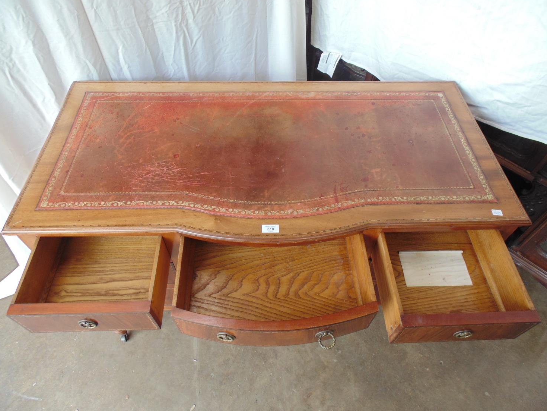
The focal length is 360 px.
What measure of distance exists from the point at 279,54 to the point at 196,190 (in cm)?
68

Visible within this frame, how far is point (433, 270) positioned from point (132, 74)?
3.62 feet

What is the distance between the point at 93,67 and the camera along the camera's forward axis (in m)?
1.10

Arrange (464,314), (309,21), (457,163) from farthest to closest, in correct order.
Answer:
1. (309,21)
2. (457,163)
3. (464,314)

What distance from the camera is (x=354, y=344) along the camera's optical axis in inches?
48.4

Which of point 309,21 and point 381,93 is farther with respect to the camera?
point 309,21

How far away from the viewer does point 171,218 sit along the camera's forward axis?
807 mm

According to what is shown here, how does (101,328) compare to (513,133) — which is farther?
(513,133)

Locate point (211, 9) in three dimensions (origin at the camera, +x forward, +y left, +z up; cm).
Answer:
(112, 20, 62)

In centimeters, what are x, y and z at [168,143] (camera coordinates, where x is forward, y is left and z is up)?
(95, 28, 17)

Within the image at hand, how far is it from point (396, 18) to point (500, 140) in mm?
513

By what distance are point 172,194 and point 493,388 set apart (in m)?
1.16

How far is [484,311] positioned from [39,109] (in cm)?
138

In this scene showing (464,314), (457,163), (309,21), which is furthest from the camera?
(309,21)

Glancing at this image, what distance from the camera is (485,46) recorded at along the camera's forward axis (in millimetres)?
994

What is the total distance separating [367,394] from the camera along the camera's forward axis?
1131mm

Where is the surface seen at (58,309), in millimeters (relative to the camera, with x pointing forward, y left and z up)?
(764, 462, -224)

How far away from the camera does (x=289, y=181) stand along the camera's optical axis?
87 centimetres

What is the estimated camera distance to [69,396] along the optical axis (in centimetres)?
110

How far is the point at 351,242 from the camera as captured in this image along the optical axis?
985mm

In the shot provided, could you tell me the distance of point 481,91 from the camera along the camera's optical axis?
1.07 m

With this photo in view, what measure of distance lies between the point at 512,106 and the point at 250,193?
31.4 inches

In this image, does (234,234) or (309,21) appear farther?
(309,21)
